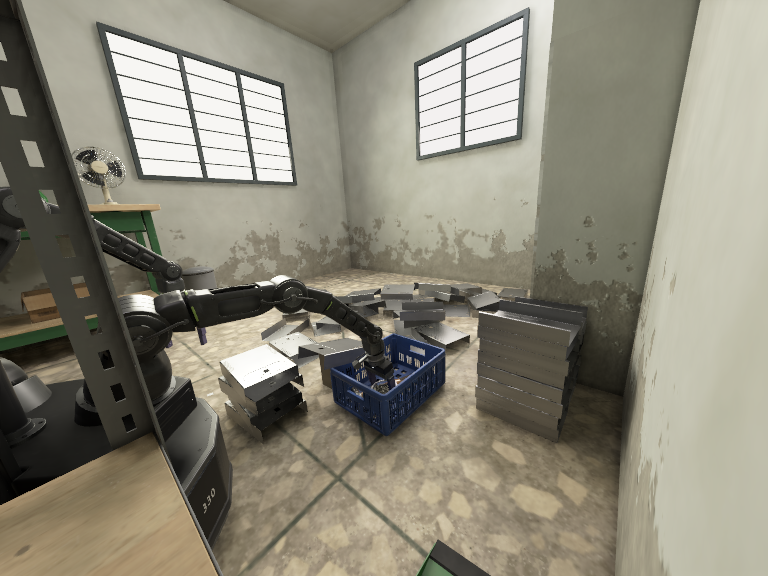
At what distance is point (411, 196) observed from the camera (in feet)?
10.213

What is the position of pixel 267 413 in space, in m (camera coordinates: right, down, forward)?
(-0.433, 0.467, 1.019)

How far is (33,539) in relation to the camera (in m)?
0.206

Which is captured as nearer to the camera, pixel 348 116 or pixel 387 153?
pixel 387 153

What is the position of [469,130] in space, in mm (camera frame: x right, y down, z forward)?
(786, -1447, 2516)

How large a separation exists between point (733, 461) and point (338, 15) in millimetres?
3904

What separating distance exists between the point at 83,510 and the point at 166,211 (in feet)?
9.266

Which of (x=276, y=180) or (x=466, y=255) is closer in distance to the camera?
(x=466, y=255)

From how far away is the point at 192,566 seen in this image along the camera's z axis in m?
0.184

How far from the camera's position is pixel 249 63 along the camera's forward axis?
2708 millimetres

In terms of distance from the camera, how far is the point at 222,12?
2490 millimetres

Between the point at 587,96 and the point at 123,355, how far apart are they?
54.26 inches

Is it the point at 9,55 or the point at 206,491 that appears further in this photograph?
the point at 206,491

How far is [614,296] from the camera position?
1.019 m

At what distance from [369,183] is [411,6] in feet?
5.489

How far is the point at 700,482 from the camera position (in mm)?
223

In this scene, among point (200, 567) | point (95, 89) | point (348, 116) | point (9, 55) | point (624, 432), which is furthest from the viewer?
point (348, 116)

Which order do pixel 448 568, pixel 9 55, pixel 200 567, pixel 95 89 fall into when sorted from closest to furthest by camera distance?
1. pixel 200 567
2. pixel 9 55
3. pixel 448 568
4. pixel 95 89

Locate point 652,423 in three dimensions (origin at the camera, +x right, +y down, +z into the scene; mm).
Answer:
(438, 221, 447)

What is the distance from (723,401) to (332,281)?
10.587ft

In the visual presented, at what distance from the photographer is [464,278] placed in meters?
2.922

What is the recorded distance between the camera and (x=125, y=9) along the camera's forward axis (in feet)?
6.690

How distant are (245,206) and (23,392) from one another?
2.598 meters
